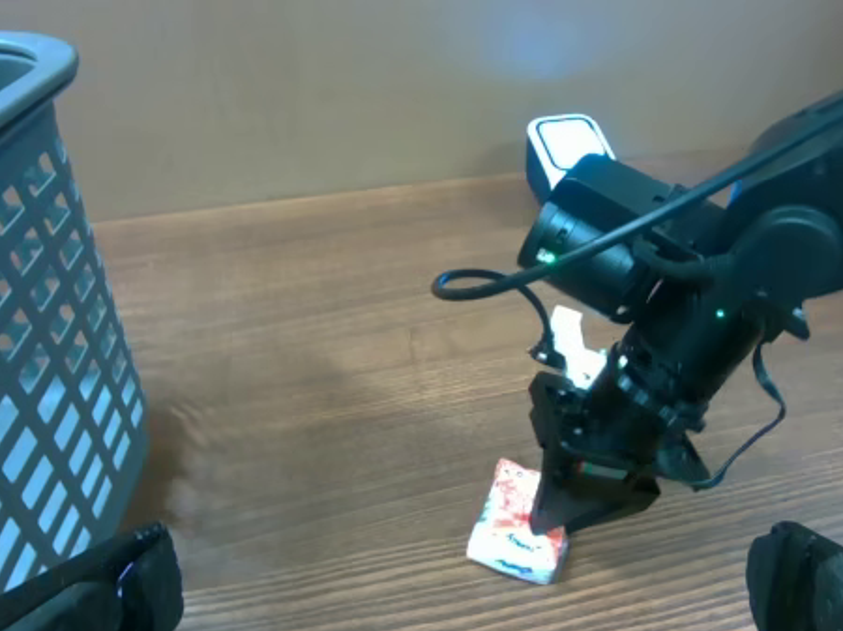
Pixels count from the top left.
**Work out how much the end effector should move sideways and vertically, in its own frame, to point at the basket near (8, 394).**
left: 8.4in / down: 2.9in

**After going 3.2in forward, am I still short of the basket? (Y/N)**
Y

